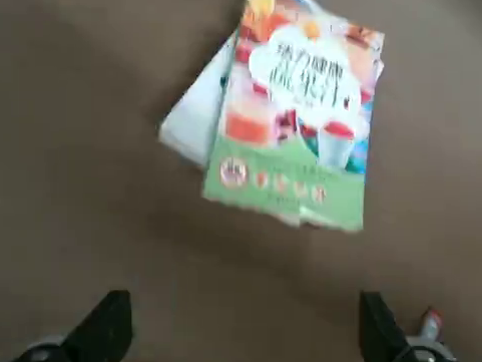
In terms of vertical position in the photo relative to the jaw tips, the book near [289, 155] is further up.
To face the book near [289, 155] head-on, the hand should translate 2 cm to the right and 3 cm up.
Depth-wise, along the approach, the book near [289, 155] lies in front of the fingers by 27 cm.
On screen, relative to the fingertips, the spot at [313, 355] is lower.
